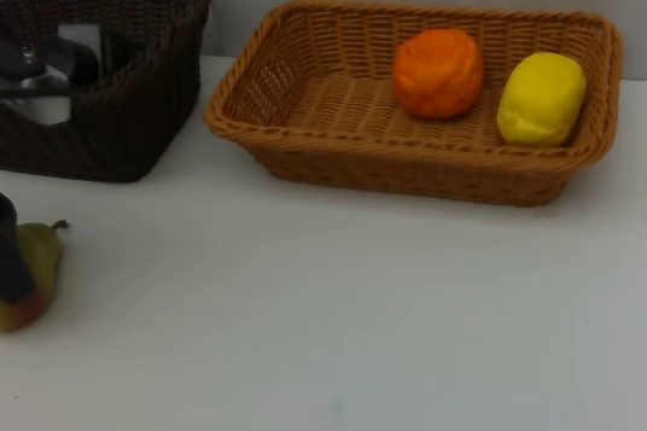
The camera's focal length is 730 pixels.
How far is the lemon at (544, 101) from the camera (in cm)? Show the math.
Real size: about 5.6 cm
Opposite edges: (504, 90), (578, 111)
Apparent size = sqrt((578 - 504)^2 + (111 - 90)^2) = 77 px
Depth = focal length * real size / apparent size = 730 * 5.6 / 77 = 53.1 cm
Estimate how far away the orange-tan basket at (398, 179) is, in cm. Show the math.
Real size: about 29.7 cm
Opposite edges: (215, 90), (616, 113)
Apparent size = sqrt((616 - 215)^2 + (113 - 90)^2) = 402 px
Depth = focal length * real size / apparent size = 730 * 29.7 / 402 = 53.9 cm
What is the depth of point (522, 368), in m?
0.450
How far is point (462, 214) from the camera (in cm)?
55.0
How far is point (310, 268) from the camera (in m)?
0.525
